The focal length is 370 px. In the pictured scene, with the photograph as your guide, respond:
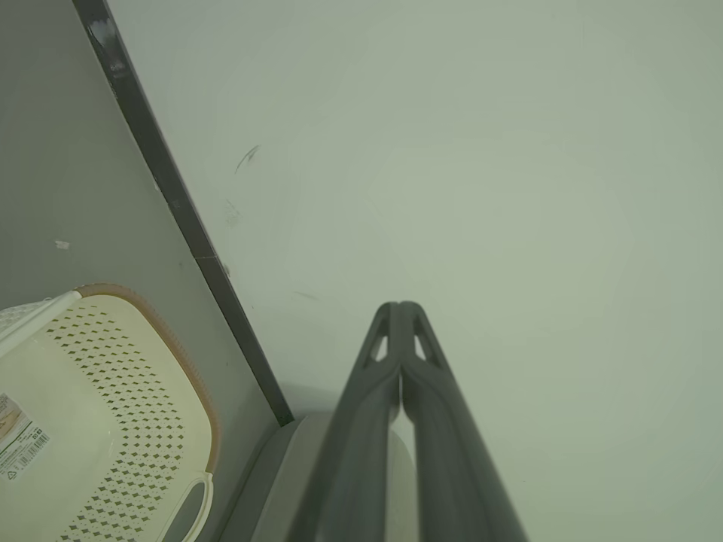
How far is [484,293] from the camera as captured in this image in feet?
1.91

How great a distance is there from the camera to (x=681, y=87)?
14.50 inches

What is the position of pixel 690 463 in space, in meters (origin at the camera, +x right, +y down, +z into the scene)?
(0.685, 0.408, 0.667)

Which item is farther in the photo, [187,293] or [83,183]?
[187,293]

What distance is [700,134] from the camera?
38.6 cm

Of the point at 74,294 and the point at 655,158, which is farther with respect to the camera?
the point at 655,158

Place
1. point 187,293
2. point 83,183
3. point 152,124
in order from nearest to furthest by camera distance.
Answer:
point 83,183 → point 152,124 → point 187,293

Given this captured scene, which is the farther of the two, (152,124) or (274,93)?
(152,124)

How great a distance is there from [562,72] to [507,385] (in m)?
0.54

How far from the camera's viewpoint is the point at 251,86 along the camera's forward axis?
501 mm

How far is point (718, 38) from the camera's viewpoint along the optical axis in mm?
332

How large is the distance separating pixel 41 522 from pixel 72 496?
3.7 centimetres

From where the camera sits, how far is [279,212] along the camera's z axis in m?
0.60

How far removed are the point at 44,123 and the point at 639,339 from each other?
88.3 cm

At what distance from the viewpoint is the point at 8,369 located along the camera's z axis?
1.284 feet

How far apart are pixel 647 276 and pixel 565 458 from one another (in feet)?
1.54

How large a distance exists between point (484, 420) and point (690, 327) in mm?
413

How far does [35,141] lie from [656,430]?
1.07m

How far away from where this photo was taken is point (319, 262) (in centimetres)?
63.0

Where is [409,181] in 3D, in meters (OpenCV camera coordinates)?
(0.069, -0.128, 0.516)

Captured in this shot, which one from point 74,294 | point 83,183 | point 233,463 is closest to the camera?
point 74,294

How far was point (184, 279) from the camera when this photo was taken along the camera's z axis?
2.114 feet

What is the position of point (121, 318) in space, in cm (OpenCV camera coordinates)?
(-24.6, 4.9, 40.0)
